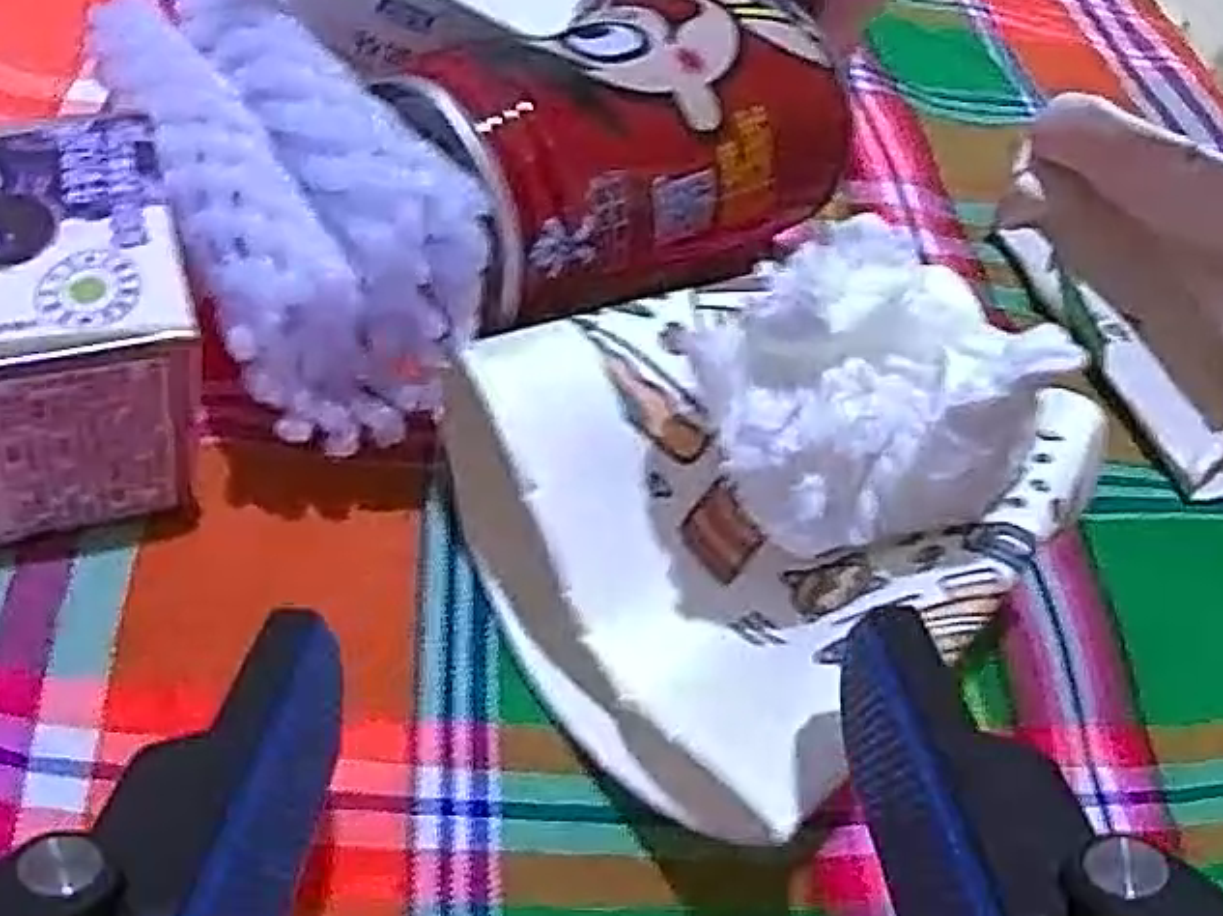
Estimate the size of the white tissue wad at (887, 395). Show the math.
True span ≈ 4.2 cm
Edge pixels: (790, 252), (973, 522)
Apparent span = sqrt((973 - 790)^2 + (522 - 252)^2) = 326 px
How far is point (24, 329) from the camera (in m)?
0.138
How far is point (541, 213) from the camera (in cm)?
17.4
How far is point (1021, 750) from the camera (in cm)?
9.1
